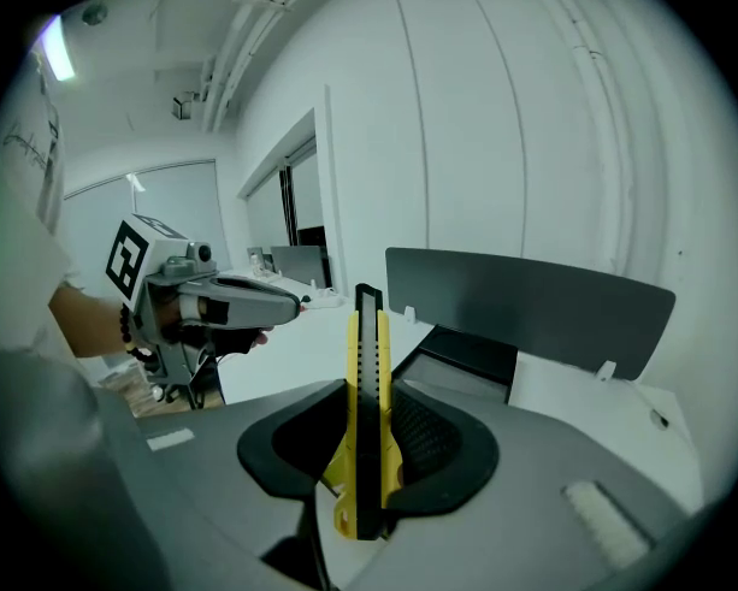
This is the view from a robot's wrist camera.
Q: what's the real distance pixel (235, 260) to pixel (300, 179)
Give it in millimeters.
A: approx 1781 mm
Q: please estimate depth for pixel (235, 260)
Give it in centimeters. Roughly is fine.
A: Somewhere near 228 cm.
